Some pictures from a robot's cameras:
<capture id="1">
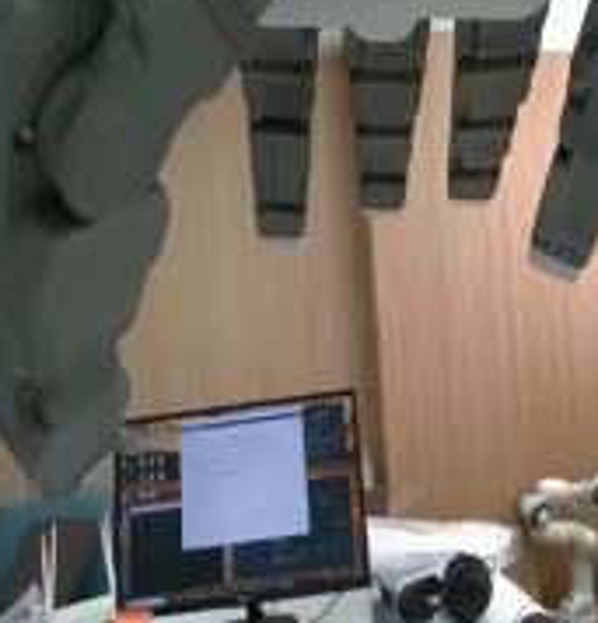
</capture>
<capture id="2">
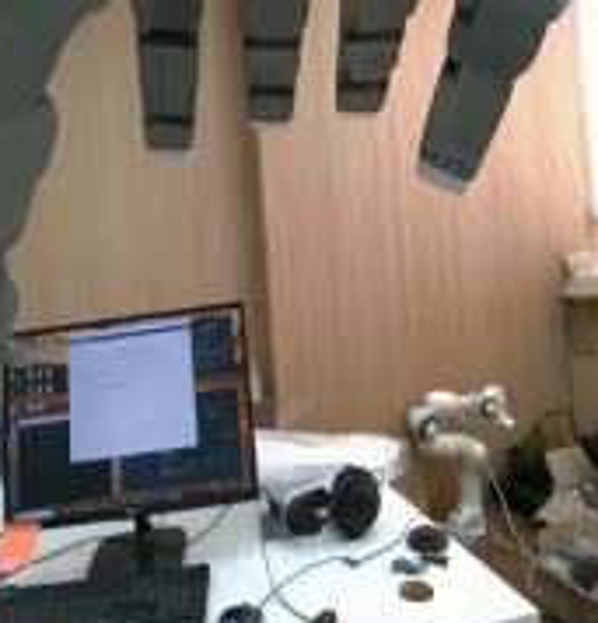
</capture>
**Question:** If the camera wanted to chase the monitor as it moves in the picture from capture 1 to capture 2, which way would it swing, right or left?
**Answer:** left

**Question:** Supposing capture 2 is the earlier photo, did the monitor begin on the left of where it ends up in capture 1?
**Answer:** yes

